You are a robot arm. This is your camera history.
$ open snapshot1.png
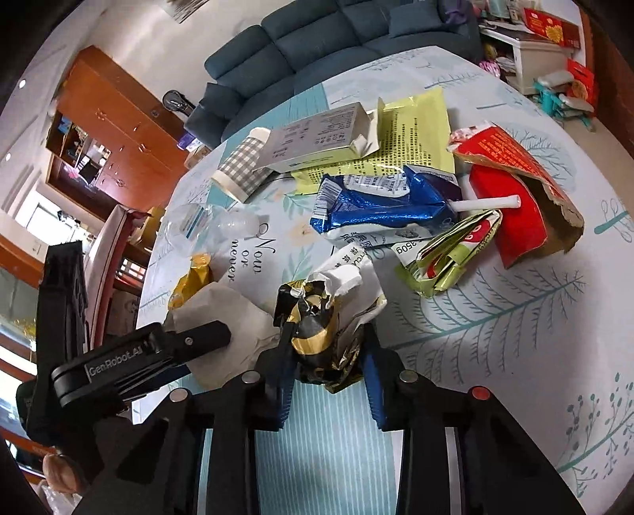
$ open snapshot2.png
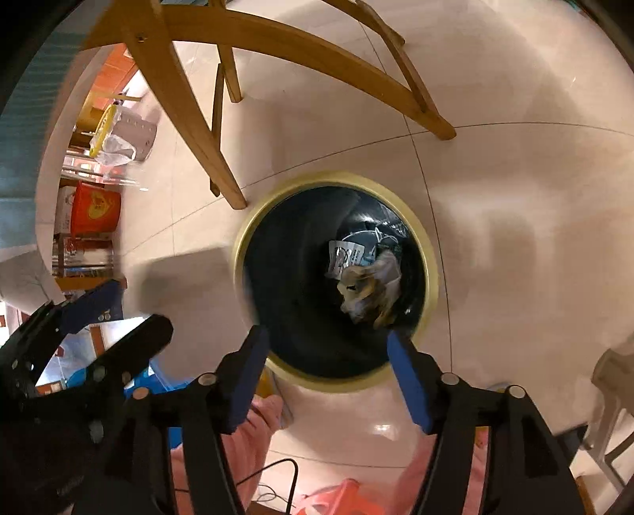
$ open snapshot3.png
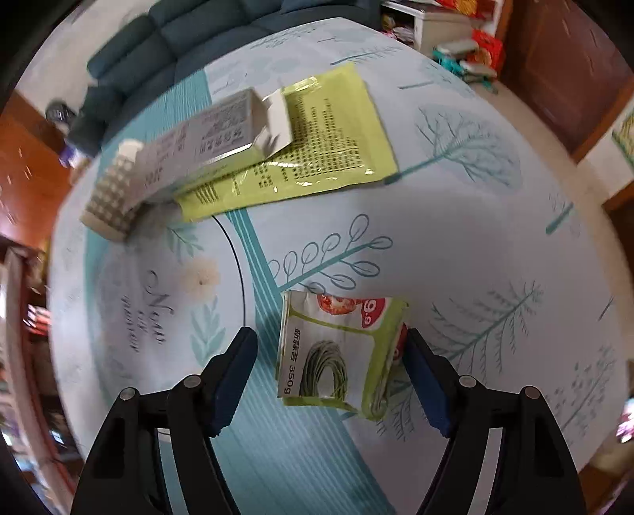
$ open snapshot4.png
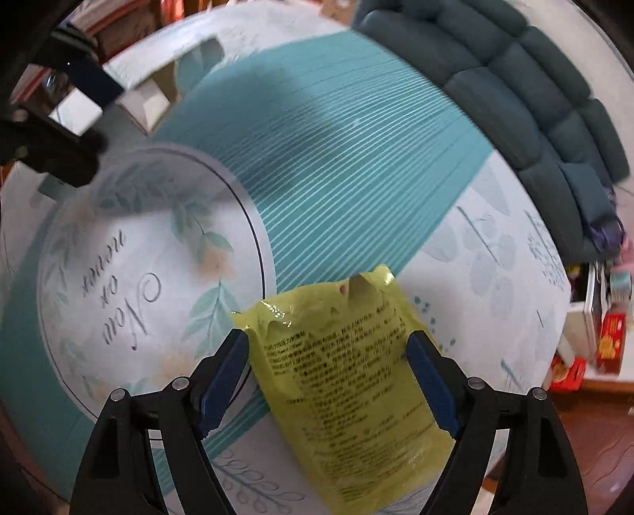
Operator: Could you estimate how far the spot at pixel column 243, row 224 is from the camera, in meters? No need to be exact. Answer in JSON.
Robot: {"result_m": 0.12}
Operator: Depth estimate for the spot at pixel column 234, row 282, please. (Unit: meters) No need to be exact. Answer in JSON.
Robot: {"result_m": 0.12}
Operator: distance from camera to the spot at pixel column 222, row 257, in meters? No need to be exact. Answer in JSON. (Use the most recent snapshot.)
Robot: {"result_m": 0.12}
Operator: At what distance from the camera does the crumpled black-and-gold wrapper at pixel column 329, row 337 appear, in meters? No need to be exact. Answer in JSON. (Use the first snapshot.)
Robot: {"result_m": 0.10}
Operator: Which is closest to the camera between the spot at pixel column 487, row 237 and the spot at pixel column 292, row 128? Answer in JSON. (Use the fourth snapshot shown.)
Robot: {"result": "spot at pixel column 292, row 128"}
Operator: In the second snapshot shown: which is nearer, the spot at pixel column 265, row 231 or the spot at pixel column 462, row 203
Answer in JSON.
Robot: {"result": "spot at pixel column 265, row 231"}
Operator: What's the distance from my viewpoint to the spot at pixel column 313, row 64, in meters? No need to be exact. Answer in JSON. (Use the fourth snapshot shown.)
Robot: {"result_m": 0.15}
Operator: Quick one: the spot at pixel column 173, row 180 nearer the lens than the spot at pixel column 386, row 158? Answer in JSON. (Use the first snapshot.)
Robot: {"result": false}
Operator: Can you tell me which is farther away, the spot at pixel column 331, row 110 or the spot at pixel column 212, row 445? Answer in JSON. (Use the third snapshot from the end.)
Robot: {"result": "spot at pixel column 331, row 110"}
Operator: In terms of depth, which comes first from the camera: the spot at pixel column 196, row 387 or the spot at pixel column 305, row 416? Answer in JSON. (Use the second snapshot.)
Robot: {"result": "spot at pixel column 196, row 387"}
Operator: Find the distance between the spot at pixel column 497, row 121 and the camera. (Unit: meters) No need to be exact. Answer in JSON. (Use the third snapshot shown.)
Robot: {"result_m": 0.14}
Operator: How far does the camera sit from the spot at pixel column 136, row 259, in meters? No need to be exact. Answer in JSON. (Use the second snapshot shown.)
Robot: {"result_m": 0.90}
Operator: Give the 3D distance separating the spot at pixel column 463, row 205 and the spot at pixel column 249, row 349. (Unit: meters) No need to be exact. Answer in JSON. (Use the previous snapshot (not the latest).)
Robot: {"result_m": 0.15}
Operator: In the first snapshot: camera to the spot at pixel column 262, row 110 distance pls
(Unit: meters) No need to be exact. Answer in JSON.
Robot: {"result_m": 1.31}
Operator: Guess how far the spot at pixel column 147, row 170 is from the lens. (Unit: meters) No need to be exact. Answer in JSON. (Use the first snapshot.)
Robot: {"result_m": 2.34}
